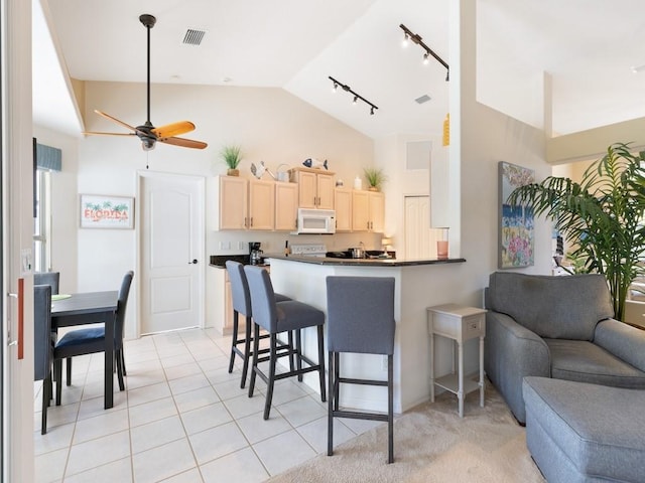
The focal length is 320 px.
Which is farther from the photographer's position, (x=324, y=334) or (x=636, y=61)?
(x=636, y=61)

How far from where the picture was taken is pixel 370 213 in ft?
20.1

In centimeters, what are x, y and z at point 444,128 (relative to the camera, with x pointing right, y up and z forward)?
(124, 114, 328)

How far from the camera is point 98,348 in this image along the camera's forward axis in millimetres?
2502

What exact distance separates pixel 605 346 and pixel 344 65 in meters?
4.24

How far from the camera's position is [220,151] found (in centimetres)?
478

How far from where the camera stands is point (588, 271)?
10.3 feet

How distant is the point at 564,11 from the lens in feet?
9.52

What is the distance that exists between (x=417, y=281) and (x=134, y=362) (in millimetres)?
3016

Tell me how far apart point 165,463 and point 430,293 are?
6.89 feet

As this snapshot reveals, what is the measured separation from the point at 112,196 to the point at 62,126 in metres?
0.90

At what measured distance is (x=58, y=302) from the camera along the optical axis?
2639mm

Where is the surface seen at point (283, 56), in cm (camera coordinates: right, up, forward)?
(-50, 236, 415)

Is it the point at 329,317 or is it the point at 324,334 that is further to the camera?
the point at 324,334

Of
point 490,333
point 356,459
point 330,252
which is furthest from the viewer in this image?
point 330,252

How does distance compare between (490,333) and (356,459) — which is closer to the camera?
(356,459)

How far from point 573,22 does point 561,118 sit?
8.06 feet

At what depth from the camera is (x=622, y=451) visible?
133 cm

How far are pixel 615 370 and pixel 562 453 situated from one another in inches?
35.9

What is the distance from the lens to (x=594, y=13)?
9.39ft

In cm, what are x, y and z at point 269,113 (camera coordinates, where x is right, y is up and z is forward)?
(-85, 208, 525)

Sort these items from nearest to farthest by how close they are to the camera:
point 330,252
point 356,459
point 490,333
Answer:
point 356,459 → point 490,333 → point 330,252

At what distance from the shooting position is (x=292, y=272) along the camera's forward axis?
314cm
